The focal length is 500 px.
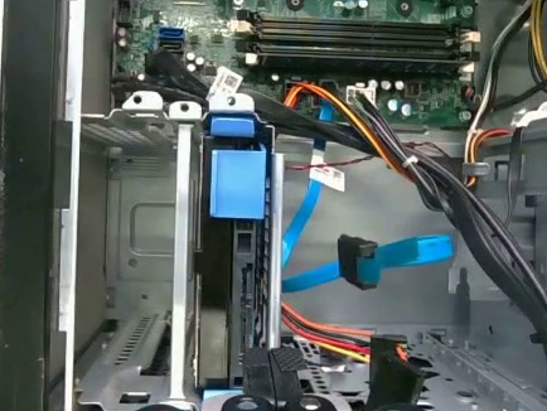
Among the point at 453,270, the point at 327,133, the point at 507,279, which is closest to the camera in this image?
the point at 507,279

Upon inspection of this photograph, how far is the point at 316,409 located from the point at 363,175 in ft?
0.839

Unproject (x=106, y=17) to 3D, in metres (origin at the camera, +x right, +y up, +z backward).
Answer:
(-0.103, 0.117, -0.297)

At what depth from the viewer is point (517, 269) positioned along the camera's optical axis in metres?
0.251

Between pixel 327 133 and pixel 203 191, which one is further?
pixel 327 133

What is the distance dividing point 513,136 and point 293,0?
0.162 meters

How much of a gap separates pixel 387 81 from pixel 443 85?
1.71 inches

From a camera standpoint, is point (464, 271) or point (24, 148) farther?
point (464, 271)

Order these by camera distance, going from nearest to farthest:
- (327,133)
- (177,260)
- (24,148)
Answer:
(24,148)
(177,260)
(327,133)

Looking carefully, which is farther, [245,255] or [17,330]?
[245,255]

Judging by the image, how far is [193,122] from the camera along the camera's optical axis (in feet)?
0.631

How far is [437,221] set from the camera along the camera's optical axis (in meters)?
0.366

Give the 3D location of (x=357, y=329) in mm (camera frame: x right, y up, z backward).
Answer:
(57, -85, -353)

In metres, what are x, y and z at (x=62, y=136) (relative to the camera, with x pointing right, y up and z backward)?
(-0.076, 0.025, -0.174)

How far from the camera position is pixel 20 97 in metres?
0.167

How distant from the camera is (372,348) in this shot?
192 millimetres

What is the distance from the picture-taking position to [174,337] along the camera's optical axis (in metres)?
0.196

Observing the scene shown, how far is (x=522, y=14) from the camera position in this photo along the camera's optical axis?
0.337 m

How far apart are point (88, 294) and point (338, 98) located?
0.182m

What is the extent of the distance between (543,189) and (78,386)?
250 mm

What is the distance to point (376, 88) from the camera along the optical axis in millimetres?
336

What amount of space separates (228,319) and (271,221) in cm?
4.3

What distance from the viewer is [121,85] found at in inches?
11.43
